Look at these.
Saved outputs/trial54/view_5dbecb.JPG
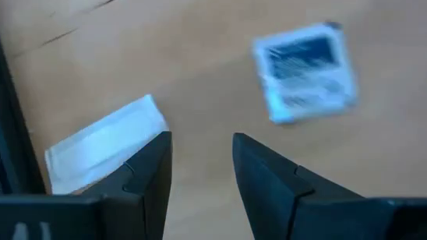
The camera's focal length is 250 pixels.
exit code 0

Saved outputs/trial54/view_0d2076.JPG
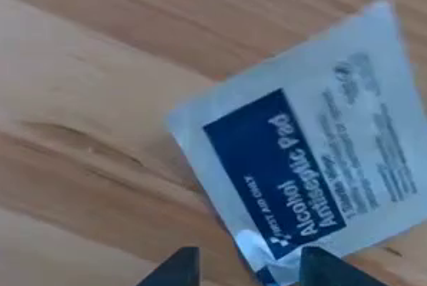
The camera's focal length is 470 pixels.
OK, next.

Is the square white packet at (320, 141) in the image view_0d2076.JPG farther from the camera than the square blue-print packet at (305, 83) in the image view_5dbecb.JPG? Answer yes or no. no
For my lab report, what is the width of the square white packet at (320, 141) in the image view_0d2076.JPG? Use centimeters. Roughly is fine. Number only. 5
